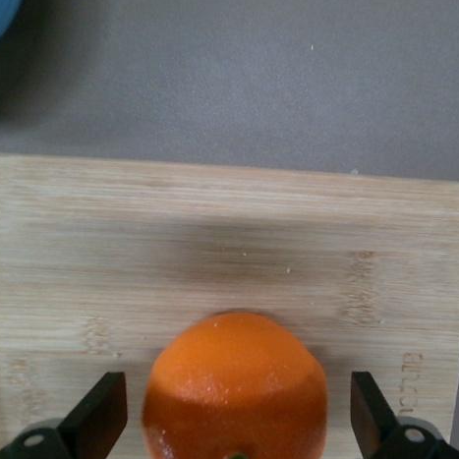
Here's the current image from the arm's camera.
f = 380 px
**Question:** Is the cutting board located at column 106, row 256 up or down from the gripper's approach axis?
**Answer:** up

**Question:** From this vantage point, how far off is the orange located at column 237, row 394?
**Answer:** 13.1 centimetres

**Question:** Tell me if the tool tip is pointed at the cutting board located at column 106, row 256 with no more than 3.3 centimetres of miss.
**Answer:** no

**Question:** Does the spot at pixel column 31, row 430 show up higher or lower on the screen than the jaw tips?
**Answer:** lower

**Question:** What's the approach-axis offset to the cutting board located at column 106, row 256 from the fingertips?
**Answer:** 1.3 centimetres

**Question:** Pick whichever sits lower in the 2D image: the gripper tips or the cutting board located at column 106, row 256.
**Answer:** the gripper tips

